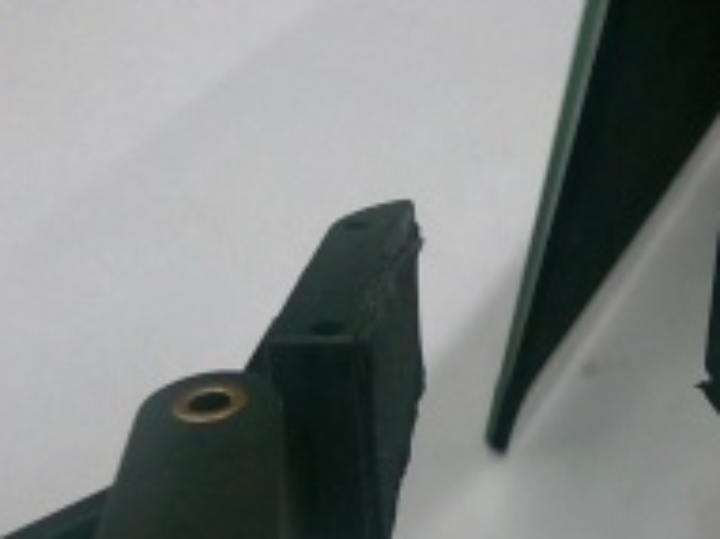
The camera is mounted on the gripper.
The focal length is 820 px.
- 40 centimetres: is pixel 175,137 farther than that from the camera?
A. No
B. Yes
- A
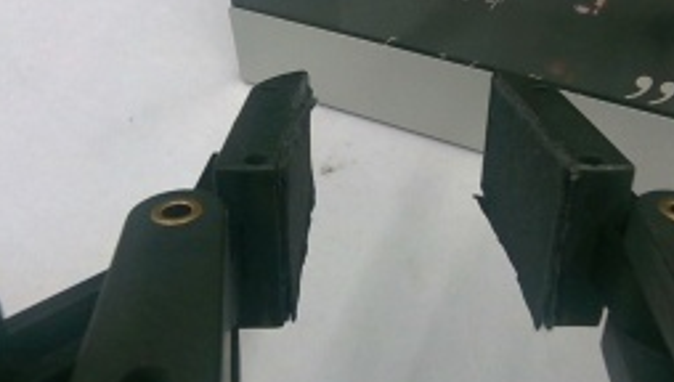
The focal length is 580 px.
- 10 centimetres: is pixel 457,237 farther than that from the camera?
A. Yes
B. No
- A
